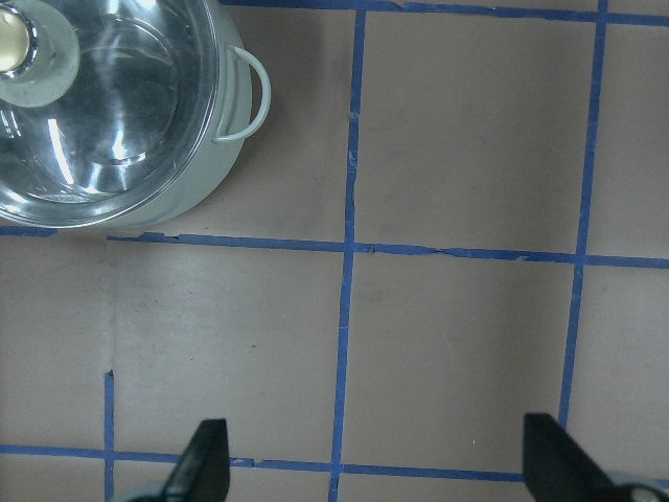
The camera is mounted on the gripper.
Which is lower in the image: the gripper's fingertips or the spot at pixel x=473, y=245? The gripper's fingertips
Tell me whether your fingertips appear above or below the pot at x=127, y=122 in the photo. Below
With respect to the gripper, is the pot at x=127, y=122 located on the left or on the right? left
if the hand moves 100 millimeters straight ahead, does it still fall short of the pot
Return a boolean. True
